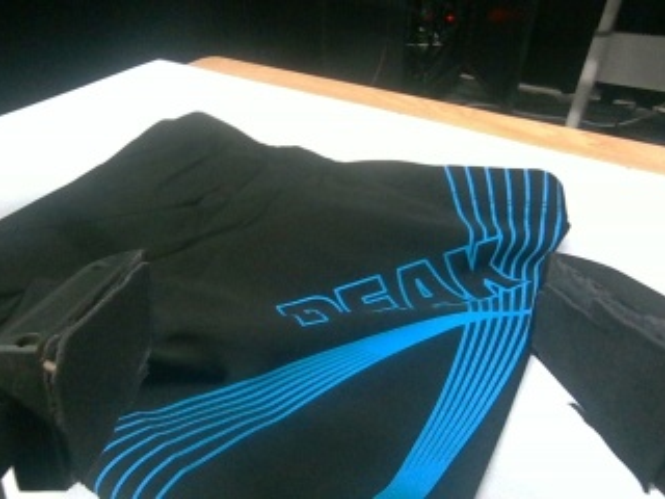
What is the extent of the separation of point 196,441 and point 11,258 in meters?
0.196

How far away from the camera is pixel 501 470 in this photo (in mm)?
187

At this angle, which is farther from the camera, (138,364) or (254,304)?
(254,304)

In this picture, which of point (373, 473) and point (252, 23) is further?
point (252, 23)

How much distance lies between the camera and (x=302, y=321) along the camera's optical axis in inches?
9.28

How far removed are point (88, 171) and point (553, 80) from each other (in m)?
1.939

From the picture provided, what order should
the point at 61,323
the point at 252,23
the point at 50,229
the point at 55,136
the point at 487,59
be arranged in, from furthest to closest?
the point at 487,59 → the point at 252,23 → the point at 55,136 → the point at 50,229 → the point at 61,323

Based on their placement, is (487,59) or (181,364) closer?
(181,364)

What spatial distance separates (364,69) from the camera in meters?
1.552

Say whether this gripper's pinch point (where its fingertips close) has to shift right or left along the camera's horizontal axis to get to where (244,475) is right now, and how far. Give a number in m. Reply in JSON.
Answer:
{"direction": "left", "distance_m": 0.035}

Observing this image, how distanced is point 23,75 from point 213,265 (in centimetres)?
68.3

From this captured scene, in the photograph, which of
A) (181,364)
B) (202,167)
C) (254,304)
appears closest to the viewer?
(181,364)

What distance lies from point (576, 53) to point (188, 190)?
1.856m

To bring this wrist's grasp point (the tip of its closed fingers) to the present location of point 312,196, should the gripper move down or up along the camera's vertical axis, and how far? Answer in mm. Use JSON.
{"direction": "up", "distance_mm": 43}

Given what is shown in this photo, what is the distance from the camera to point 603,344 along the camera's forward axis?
0.076 m

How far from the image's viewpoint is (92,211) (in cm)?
31.9

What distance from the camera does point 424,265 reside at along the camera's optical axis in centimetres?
27.1

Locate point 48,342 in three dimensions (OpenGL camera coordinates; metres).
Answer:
(-0.038, -0.012, -0.057)

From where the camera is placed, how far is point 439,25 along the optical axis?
1807 millimetres

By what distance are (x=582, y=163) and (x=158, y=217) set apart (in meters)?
0.333

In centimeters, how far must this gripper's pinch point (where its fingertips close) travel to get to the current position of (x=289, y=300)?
14.1

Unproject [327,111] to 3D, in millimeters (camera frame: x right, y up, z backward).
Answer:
(-7, 146, -477)

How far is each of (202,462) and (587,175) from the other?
34.0 centimetres

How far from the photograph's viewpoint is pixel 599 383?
0.076 m

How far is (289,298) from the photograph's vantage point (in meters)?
0.251

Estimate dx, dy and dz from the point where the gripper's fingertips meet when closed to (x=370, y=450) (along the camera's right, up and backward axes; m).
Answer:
(0.016, -0.077, -0.076)

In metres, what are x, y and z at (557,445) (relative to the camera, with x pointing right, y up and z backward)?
(0.093, -0.082, -0.195)
